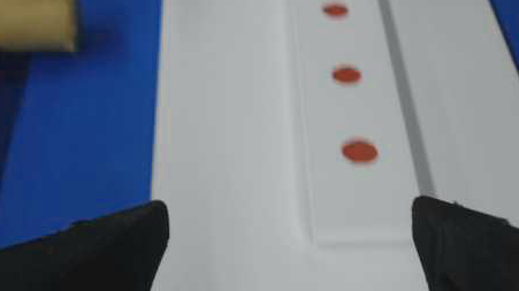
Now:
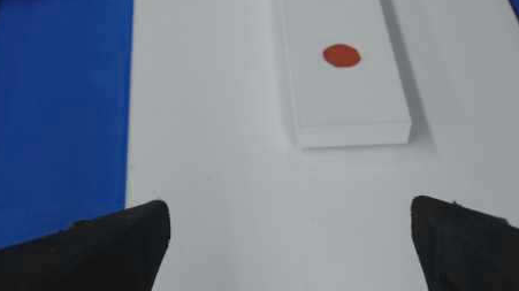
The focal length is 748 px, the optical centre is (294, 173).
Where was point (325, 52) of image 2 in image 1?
[343, 145]
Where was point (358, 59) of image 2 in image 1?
[375, 154]
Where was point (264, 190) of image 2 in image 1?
[279, 286]
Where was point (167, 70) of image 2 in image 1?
[188, 156]
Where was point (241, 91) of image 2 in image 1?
[259, 180]
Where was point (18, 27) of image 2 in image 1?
[45, 105]
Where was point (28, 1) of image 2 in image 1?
[54, 78]
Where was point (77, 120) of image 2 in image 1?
[99, 205]
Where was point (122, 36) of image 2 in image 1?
[145, 117]
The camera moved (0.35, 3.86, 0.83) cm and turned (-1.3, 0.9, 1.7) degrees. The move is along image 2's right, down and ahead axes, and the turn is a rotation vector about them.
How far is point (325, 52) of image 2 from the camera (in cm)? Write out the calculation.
Match in image 1: (343, 145)
Lens distortion: small
With the camera's turn undone = (343, 145) rotated by (1.3, -0.9, -1.7) degrees = (330, 127)
Shift in y = 127 − 52 = 75 px
Pixels from centre = 127 − 173 = -46 px
Depth = (focal length × move down − pixels from centre × move ahead) ÷ shift = (748 × 3.86 − (-46) × 0.83) ÷ 75 = (2887.28 − (-38.18)) ÷ 75 = 2925.46 ÷ 75 = 39.0 cm
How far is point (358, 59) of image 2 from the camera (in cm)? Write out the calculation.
Match in image 1: (375, 154)
Lens distortion: small
With the camera's turn undone = (375, 154) rotated by (1.3, -0.9, -1.7) degrees = (362, 135)
Shift in y = 135 − 59 = 76 px
Pixels from centre = 135 − 173 = -38 px
Depth = (focal length × move down − pixels from centre × move ahead) ÷ shift = (748 × 3.86 − (-38) × 0.83) ÷ 76 = (2887.28 − (-31.54)) ÷ 76 = 2918.82 ÷ 76 = 38.4 cm
